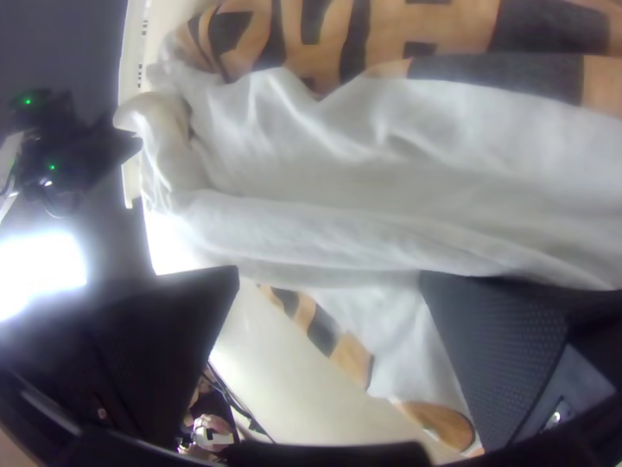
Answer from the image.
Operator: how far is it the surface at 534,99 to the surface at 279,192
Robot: 9.3 cm
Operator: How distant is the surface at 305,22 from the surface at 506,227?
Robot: 11.4 cm
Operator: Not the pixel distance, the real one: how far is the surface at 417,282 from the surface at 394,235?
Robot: 2.8 cm
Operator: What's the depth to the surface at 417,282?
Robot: 10.3 cm
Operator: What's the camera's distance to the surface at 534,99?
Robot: 5.9 cm
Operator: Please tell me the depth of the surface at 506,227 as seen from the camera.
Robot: 7.2 cm
